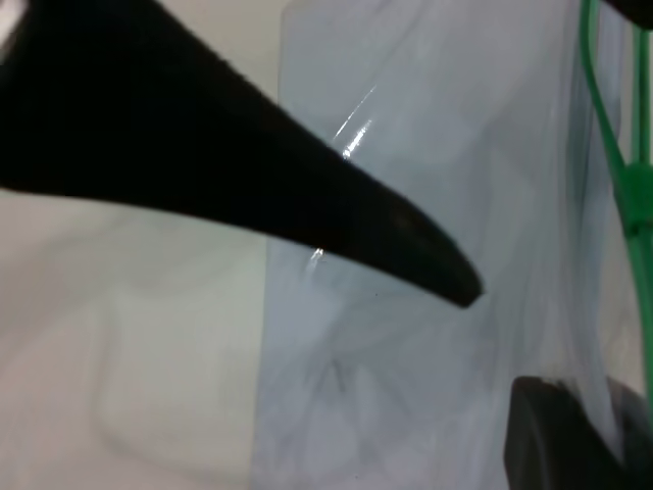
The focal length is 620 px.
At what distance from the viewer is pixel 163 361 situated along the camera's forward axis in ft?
1.008

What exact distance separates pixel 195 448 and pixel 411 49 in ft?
0.745

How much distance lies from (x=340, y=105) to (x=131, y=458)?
20.4 centimetres

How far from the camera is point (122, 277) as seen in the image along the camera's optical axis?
1.101 feet

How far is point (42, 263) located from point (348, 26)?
0.220m

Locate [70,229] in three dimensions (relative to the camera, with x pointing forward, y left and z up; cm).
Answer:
(36.0, 14.4, 1.2)

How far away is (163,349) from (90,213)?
4.03 inches

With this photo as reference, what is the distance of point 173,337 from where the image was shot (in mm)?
310

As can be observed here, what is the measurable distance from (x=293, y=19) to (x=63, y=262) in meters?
0.192

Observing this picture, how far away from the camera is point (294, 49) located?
35.5 centimetres

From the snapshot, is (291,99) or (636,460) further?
(291,99)

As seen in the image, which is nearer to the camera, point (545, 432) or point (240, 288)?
point (545, 432)

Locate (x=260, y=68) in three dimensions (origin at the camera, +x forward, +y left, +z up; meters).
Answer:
(0.357, 0.035, 0.104)

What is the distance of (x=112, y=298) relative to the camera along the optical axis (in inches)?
13.09

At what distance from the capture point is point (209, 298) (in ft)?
1.020

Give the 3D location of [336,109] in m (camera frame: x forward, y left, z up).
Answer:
(0.327, -0.008, 0.074)

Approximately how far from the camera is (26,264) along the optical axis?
0.362 metres

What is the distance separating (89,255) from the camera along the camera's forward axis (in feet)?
1.145

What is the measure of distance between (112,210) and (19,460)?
13.9 centimetres

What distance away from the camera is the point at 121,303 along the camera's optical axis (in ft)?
1.080

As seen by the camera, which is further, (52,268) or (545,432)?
(52,268)
